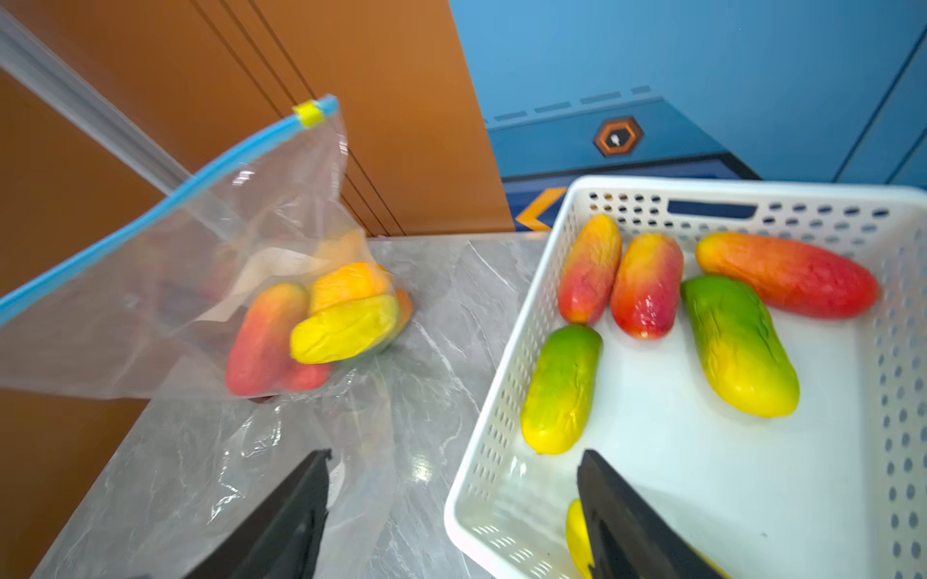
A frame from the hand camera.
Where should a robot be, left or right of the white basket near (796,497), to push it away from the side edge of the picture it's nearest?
right

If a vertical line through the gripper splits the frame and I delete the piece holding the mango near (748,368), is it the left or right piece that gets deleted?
right

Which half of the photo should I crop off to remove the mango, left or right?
right

